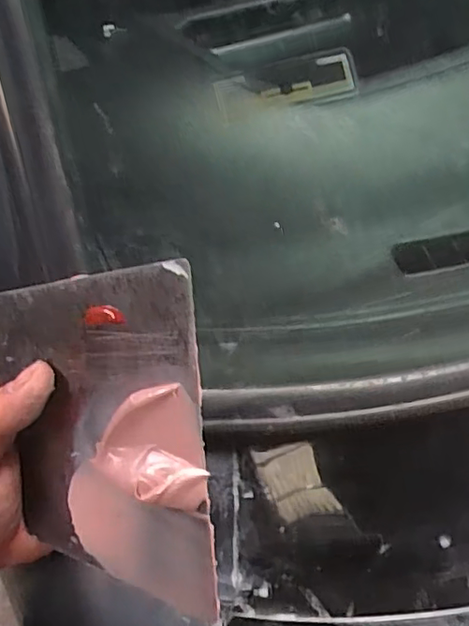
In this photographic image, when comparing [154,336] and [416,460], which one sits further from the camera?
[416,460]

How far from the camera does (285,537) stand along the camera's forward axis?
318 millimetres

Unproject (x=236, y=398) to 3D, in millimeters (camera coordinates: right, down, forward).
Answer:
(1, 45, 310)

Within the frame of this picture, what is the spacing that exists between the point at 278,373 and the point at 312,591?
0.392ft

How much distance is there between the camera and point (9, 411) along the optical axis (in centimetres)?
22.4

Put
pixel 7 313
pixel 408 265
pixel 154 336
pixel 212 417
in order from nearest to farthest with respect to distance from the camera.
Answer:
pixel 154 336 < pixel 7 313 < pixel 212 417 < pixel 408 265

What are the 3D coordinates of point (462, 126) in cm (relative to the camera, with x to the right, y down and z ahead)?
(16.2, -13.3, 41.4)

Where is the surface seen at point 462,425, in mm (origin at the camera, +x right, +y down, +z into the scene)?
(127, 63, 326)

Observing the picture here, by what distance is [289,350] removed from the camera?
1.089 feet

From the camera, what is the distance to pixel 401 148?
0.398 metres

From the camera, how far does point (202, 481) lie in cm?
21.7

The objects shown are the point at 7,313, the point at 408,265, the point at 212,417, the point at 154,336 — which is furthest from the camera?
the point at 408,265

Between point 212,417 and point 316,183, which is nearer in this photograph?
point 212,417

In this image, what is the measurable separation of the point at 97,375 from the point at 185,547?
0.077 metres

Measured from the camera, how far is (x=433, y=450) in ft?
1.065

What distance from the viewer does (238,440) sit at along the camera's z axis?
30.9cm

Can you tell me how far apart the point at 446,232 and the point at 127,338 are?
0.258 m

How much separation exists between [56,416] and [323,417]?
0.140 m

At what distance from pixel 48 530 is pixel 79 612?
79mm

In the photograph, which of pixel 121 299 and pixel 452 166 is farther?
pixel 452 166

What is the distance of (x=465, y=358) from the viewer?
0.336 meters

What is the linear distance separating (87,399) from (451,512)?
0.214m

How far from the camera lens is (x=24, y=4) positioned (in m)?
0.318
